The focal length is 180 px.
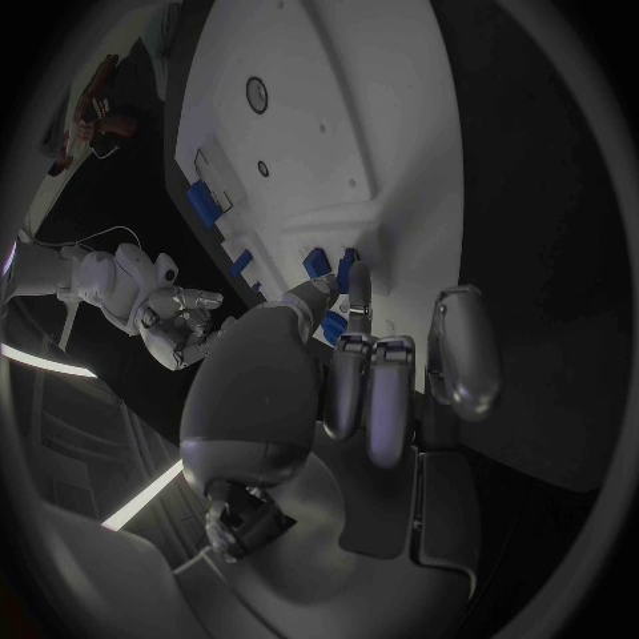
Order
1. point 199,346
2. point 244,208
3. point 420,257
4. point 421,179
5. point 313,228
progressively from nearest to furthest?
1. point 421,179
2. point 420,257
3. point 313,228
4. point 244,208
5. point 199,346

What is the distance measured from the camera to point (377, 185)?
95 millimetres

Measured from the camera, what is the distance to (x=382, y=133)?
0.236 ft

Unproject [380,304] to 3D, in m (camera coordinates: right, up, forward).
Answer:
(0.057, 0.013, 0.169)

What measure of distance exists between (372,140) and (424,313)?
0.11 metres

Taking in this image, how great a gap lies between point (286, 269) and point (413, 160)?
19.8 cm

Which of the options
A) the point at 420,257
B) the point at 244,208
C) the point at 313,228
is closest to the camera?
the point at 420,257

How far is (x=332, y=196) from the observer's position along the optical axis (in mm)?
110

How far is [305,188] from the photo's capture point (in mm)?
118

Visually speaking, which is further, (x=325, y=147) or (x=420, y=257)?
(x=420, y=257)

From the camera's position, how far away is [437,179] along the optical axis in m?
0.07

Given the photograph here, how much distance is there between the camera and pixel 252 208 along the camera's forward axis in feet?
0.63

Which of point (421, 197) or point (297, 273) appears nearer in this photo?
point (421, 197)

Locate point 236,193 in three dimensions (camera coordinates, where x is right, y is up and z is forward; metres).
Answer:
(-0.096, 0.115, 0.171)

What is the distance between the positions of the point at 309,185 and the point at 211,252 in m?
0.56

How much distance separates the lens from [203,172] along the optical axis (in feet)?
0.54

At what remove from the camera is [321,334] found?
0.34 metres

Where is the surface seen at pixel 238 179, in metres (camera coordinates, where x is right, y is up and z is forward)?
(-0.094, 0.129, 0.168)

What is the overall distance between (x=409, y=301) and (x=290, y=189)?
12.2cm

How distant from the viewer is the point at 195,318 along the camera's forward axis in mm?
240

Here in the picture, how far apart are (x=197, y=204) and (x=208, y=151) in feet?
0.33

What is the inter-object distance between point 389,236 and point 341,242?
38 millimetres

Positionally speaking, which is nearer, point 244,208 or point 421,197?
point 421,197
